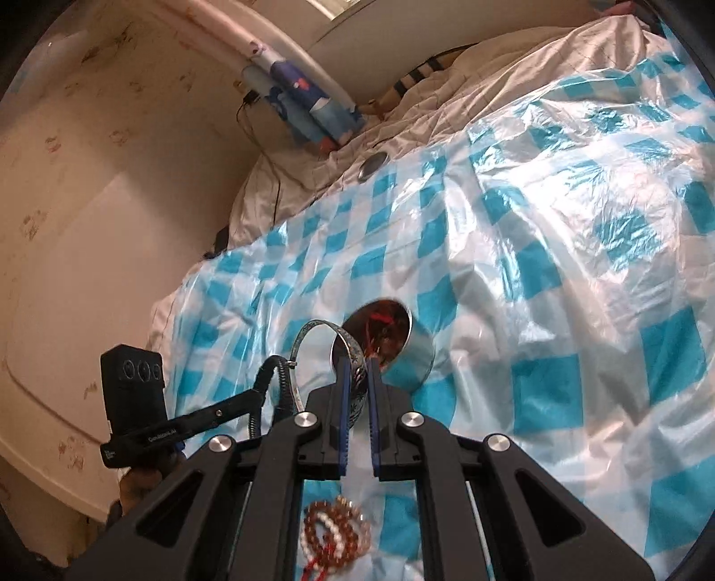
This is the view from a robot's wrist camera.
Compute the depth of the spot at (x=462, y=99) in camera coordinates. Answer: 48.2 cm.
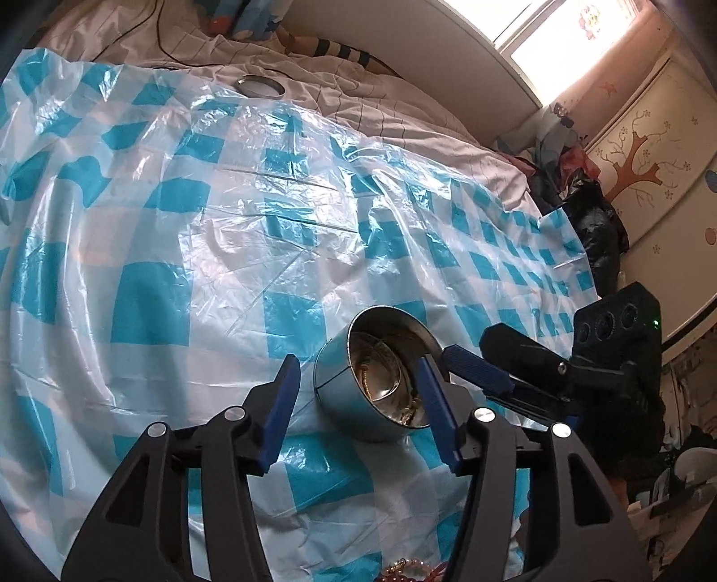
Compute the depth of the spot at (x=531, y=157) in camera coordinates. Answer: 100.0 cm.
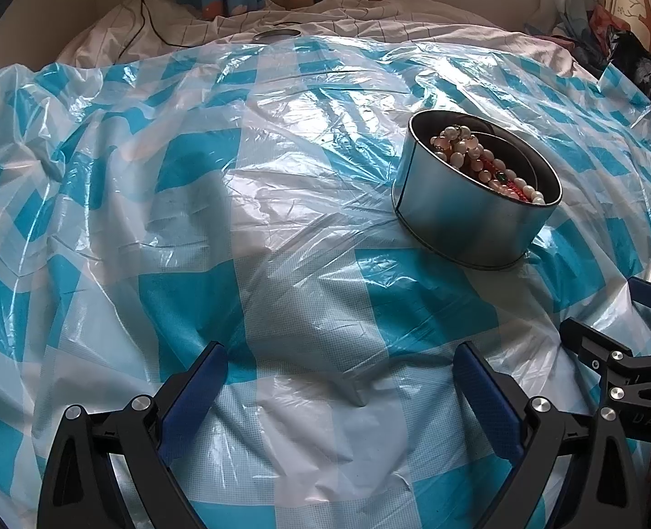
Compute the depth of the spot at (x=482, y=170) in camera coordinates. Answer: 14.5 cm.
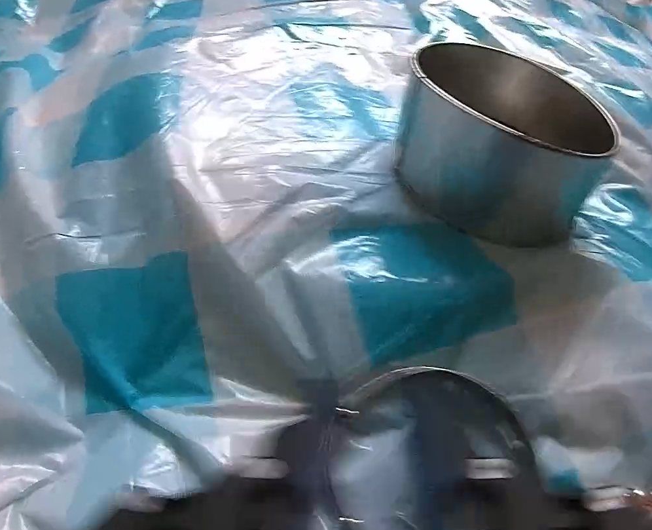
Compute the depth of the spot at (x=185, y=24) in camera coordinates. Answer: 26.6 cm.
